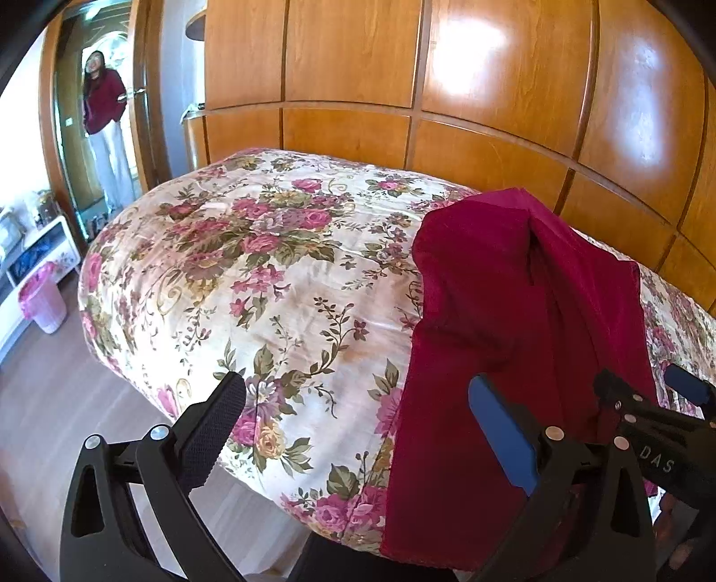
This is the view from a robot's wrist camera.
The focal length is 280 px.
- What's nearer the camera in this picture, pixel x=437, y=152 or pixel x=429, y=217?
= pixel x=429, y=217
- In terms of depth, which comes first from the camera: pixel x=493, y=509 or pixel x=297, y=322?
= pixel x=493, y=509
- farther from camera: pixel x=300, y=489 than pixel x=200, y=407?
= Yes.
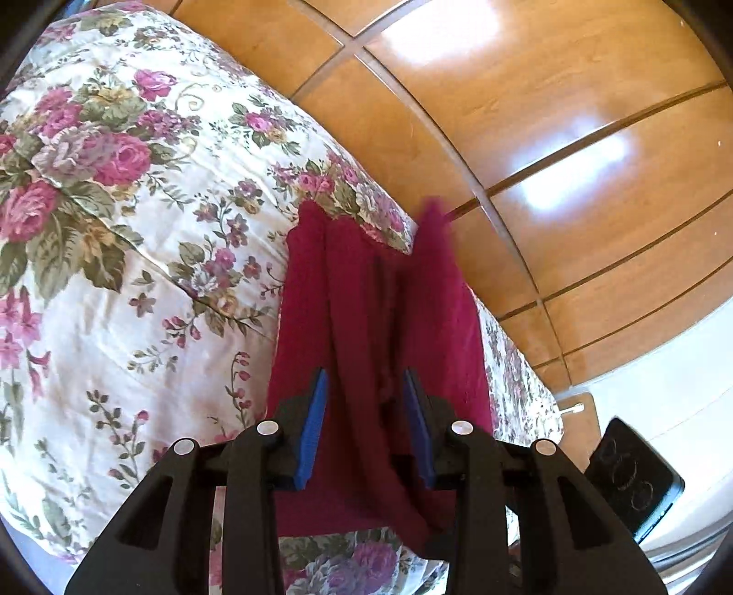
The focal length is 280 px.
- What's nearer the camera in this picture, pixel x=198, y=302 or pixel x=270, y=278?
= pixel x=198, y=302
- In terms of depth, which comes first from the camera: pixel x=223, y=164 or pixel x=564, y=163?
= pixel x=223, y=164
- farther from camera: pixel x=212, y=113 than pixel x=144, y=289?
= Yes.
